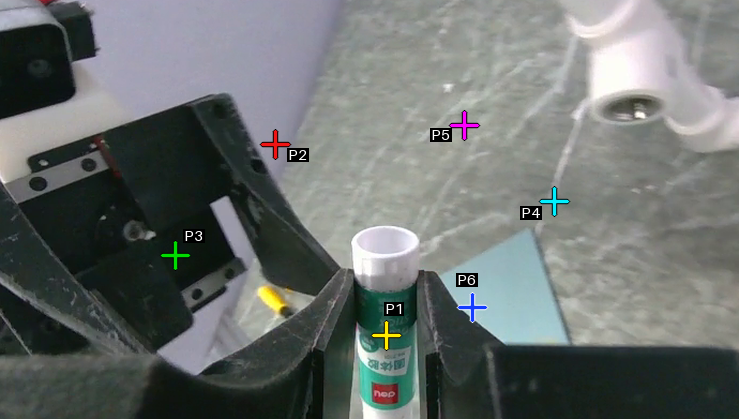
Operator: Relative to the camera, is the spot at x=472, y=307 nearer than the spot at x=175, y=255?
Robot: No
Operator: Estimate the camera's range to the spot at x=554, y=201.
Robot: About 39.3 cm
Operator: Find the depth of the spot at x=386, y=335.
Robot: About 14.1 cm
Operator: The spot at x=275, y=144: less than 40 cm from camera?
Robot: No
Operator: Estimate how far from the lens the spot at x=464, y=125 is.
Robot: About 50.2 cm
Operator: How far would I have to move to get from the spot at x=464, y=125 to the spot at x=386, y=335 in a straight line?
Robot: About 39.6 cm
